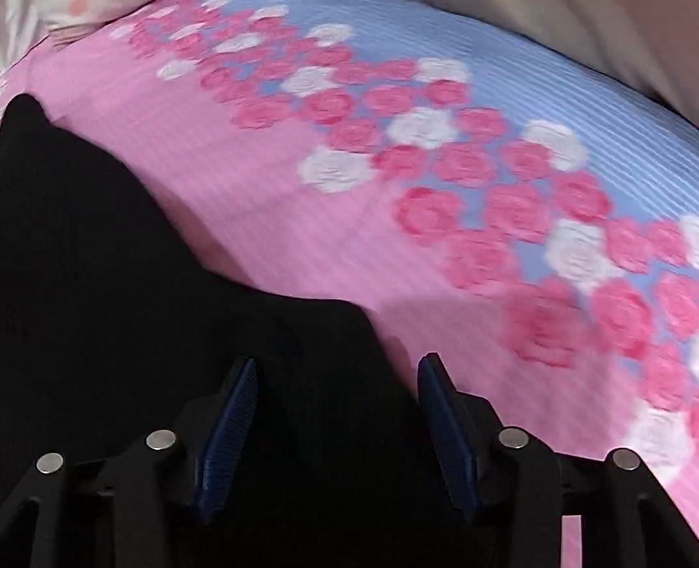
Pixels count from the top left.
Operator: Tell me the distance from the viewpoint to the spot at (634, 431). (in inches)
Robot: The depth is 4.5 inches.
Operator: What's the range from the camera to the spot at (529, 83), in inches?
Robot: Somewhere near 8.4 inches.
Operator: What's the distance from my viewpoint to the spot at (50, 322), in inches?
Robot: Around 4.9 inches.
